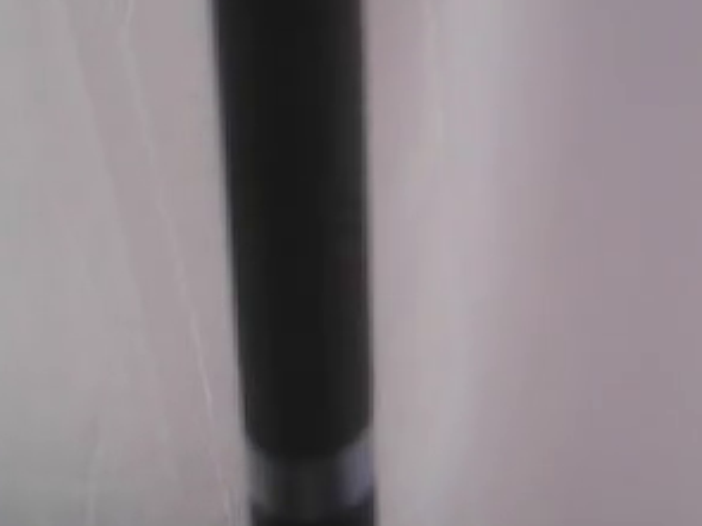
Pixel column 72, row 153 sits 0.80 m from the camera.
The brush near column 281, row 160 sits 0.08 m from the camera.
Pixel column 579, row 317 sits 0.64 m from the camera.
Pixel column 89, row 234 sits 0.82 m from the camera.
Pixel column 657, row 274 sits 0.61 m from the camera.
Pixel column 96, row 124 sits 0.78 m from the camera.
